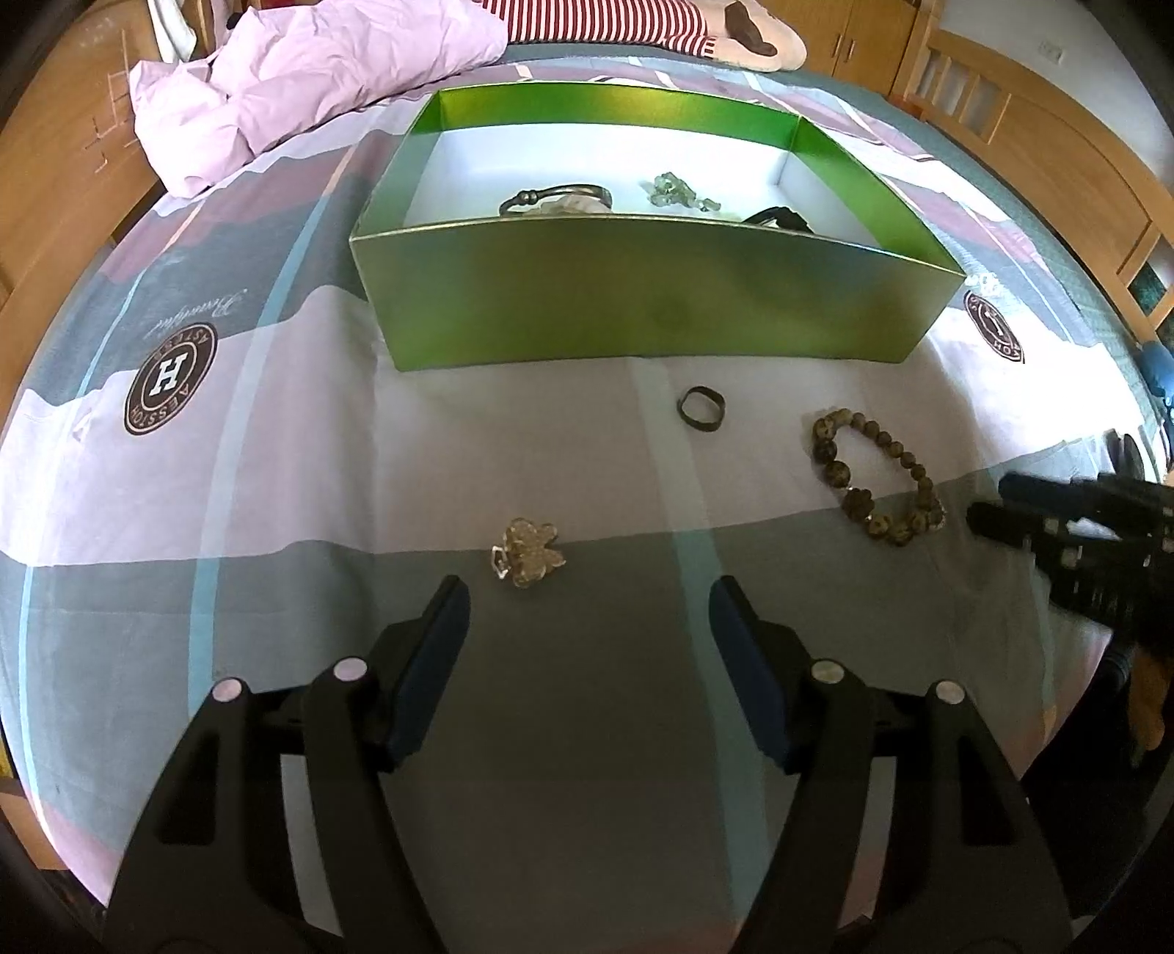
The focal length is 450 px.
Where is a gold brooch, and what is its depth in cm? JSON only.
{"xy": [523, 558], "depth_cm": 14.0}
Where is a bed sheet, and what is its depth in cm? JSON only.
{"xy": [588, 796], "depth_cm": 11.4}
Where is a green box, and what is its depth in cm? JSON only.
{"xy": [495, 289], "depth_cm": 15.2}
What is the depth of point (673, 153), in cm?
27.6
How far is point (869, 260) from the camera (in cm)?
14.7
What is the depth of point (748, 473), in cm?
17.2
